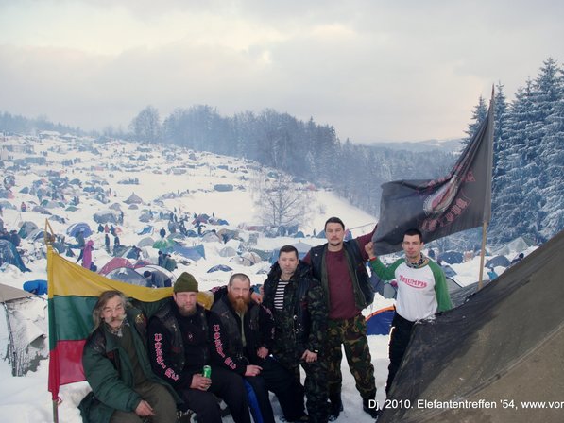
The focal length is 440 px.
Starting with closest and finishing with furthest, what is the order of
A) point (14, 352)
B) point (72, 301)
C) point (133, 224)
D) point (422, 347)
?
point (422, 347) → point (72, 301) → point (14, 352) → point (133, 224)

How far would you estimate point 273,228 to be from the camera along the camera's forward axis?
1611 inches

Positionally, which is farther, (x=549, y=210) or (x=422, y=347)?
(x=549, y=210)

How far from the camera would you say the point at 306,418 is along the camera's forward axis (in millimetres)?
4358

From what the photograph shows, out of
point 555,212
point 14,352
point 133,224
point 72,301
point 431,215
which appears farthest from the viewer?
point 133,224

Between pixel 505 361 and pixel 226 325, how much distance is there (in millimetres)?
2825

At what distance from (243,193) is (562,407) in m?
61.3

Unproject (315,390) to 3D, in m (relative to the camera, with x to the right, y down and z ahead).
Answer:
(0.32, 1.73, 4.21)

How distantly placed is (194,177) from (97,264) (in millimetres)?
53565

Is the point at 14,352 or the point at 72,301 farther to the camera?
the point at 14,352

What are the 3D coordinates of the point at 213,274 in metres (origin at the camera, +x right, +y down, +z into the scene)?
(-3.46, 3.16, 21.99)

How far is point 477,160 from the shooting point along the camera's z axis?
503 centimetres

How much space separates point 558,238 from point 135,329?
3513 millimetres

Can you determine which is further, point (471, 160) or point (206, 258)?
point (206, 258)

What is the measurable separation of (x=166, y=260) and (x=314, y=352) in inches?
689

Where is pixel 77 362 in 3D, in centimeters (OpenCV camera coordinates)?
(-180, 133, 389)

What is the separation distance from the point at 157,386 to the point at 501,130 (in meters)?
29.6

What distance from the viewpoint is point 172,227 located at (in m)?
34.5

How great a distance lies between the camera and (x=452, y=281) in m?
11.8

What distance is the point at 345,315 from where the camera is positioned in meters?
4.34

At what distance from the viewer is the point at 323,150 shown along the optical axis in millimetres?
75456

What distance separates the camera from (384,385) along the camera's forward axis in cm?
508

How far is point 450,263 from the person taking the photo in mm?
24327
